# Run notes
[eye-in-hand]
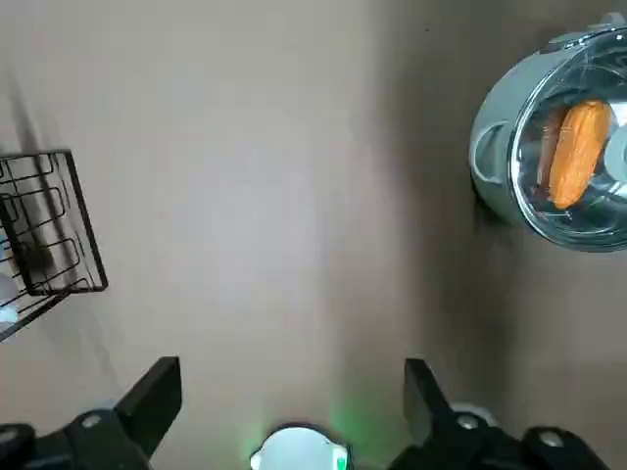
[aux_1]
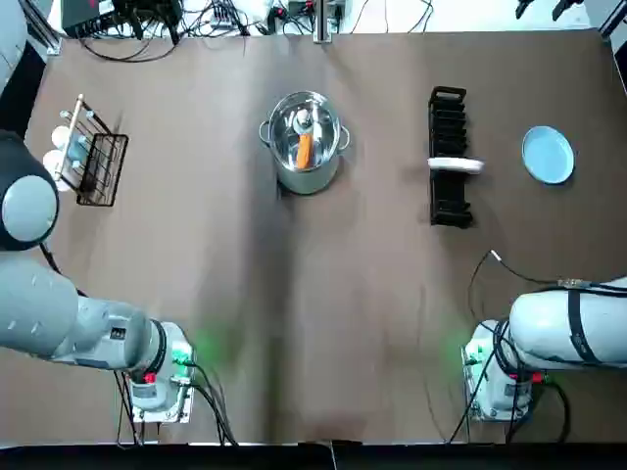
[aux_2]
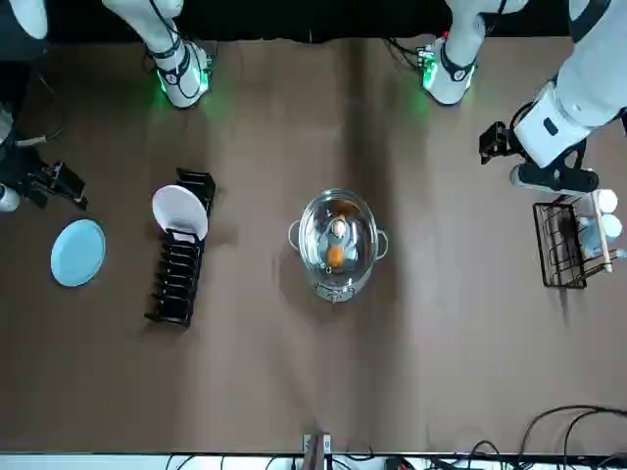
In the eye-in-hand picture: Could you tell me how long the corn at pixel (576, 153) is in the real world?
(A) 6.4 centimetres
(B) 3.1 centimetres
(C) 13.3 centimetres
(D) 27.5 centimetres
C
